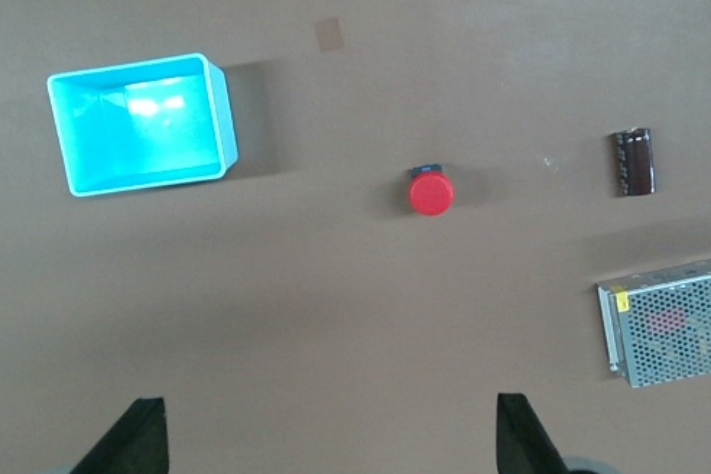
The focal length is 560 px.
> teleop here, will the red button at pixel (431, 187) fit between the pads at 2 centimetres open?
No.
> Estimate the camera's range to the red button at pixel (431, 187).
19 inches.
